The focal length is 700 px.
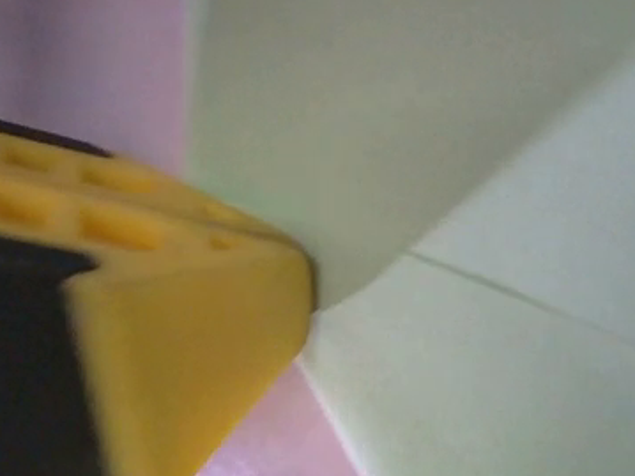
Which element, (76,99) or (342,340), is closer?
(342,340)

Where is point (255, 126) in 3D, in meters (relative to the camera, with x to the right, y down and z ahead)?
(-0.009, -0.016, 0.101)

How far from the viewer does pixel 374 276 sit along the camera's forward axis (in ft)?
0.31

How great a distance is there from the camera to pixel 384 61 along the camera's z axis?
85 mm

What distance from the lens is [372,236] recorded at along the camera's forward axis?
9.3 centimetres

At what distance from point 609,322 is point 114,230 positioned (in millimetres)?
59

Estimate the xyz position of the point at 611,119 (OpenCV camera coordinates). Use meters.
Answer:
(0.029, -0.011, 0.071)

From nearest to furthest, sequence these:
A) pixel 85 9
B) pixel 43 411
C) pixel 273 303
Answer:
pixel 43 411 < pixel 273 303 < pixel 85 9

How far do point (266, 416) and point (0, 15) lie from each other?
93 millimetres

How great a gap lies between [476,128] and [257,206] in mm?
37

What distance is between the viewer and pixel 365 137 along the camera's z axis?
0.09 m

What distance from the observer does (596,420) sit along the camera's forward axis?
8.0 centimetres

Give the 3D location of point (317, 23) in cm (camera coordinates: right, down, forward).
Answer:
(0.0, -2.6, 9.0)

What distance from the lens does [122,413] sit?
2.92 inches

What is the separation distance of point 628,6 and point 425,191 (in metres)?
0.03

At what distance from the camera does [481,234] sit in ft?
0.27

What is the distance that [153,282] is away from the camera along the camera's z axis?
0.240ft

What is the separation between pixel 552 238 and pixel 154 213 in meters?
0.05

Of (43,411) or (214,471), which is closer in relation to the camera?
(43,411)

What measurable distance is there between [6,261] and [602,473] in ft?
0.23

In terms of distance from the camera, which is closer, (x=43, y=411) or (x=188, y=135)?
(x=43, y=411)

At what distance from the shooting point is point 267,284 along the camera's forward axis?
0.298 ft

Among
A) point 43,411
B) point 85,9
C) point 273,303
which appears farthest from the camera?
point 85,9
